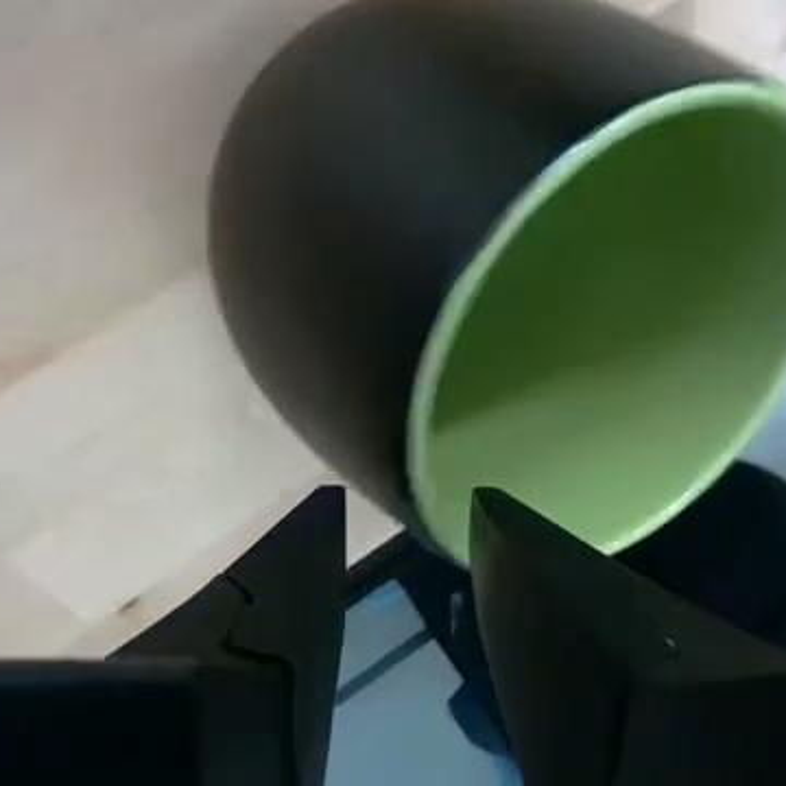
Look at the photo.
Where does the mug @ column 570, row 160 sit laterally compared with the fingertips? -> right: 1.7 cm
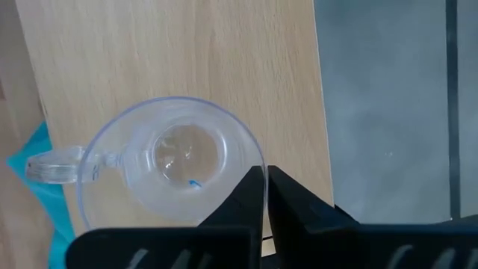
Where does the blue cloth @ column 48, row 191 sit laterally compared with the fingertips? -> left: 23.7 cm
